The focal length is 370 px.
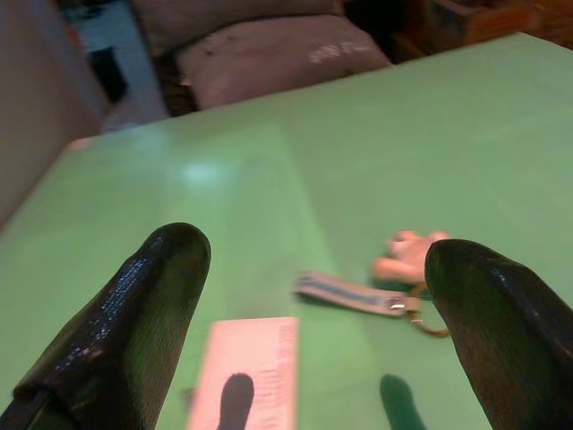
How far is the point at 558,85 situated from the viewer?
37.3 centimetres

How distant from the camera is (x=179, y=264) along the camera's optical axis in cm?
8.2

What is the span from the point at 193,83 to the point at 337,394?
2.526 ft

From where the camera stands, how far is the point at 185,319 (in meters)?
0.089

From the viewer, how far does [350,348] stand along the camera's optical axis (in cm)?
20.9

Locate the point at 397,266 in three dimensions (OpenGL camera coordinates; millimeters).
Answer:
(64, -30, -217)

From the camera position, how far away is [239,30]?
0.809 meters

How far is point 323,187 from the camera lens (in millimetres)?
325

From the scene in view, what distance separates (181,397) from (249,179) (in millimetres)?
206

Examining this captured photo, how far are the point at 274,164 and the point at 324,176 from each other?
2.33 inches

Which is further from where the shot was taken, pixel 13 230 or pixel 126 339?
pixel 13 230

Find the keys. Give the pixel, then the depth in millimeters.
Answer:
(395,272), 215 millimeters

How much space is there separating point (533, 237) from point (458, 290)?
0.196 meters

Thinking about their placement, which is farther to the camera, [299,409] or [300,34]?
[300,34]

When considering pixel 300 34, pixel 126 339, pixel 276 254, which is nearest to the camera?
pixel 126 339

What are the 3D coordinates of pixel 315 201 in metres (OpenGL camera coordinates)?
(0.023, 0.013, -0.313)

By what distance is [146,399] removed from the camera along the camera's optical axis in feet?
0.224

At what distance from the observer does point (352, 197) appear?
0.307 m
